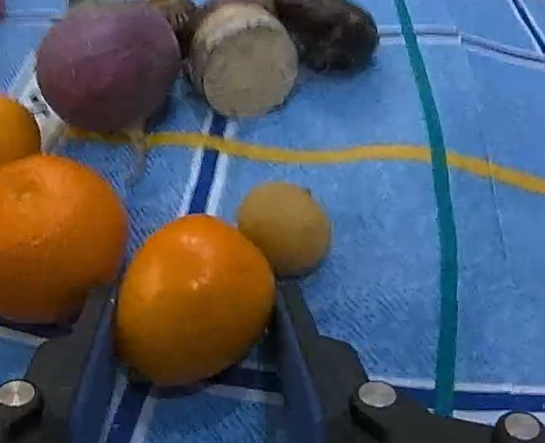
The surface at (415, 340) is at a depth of 12.7 centimetres.
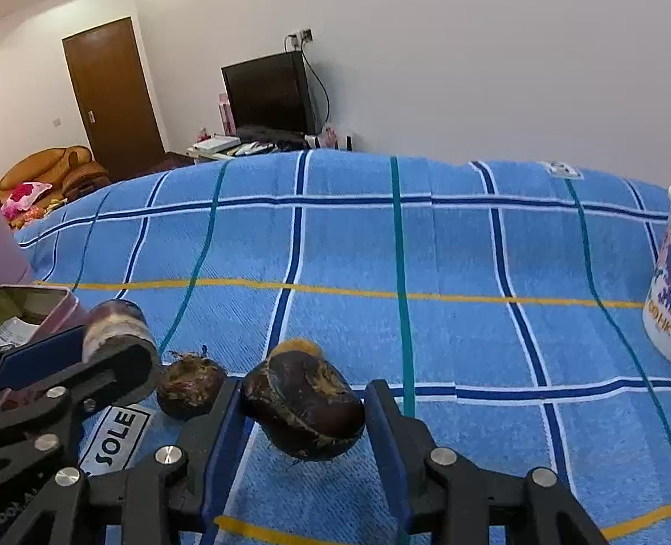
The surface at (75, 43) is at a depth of 249.9 centimetres.
